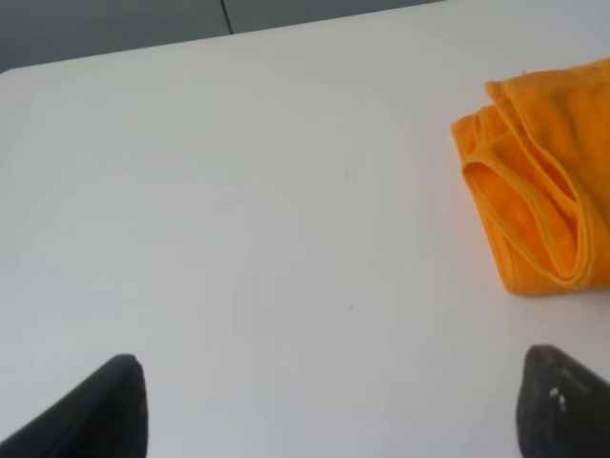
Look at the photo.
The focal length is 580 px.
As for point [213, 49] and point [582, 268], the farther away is point [213, 49].
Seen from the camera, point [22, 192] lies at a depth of 545 millimetres.
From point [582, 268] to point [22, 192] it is 480 millimetres.
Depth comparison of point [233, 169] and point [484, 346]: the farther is point [233, 169].
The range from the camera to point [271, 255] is 500 millimetres.
